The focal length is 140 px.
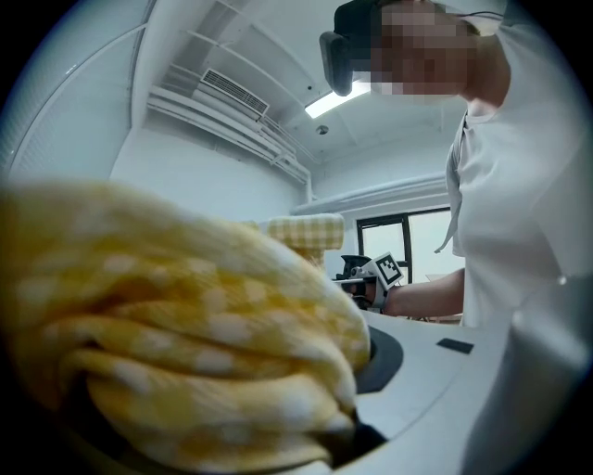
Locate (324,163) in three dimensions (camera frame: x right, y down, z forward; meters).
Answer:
(0.623, -1.659, 2.935)

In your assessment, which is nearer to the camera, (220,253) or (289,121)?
(220,253)

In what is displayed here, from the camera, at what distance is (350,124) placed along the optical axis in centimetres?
208.6

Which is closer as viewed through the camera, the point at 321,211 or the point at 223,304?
the point at 223,304

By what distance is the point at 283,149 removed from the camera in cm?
214.2

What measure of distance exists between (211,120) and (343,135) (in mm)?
2356

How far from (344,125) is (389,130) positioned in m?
0.935

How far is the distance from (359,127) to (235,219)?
9.137 feet

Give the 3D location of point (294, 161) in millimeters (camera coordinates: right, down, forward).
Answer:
(-57, -1377, 2389)

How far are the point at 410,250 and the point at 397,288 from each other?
2485 mm

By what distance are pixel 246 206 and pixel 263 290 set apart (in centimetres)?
232.3

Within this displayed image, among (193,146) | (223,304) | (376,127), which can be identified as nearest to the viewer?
(223,304)

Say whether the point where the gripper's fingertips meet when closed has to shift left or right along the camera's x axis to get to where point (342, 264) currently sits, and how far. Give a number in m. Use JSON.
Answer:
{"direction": "right", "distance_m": 0.841}

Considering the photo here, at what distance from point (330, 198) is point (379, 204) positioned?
945 mm

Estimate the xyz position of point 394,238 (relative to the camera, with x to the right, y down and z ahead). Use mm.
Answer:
(1778, 38, 2272)

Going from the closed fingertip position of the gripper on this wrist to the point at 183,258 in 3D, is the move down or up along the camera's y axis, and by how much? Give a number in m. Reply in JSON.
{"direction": "up", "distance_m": 0.042}

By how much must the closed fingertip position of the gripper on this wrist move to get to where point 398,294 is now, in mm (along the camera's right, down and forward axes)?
(187, 57, 113)

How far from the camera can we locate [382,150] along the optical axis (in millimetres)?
2172

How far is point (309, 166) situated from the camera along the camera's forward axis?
3.161 meters

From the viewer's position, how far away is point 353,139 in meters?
2.329

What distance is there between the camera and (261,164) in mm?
2516

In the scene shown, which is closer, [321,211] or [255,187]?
[255,187]

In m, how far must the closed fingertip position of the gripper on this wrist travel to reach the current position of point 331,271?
2.689

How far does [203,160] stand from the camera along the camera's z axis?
1.656 meters

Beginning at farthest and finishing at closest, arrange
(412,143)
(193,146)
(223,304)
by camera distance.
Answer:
(412,143) > (193,146) > (223,304)

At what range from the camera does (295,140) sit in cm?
228.4

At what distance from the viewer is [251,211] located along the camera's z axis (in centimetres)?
223.9
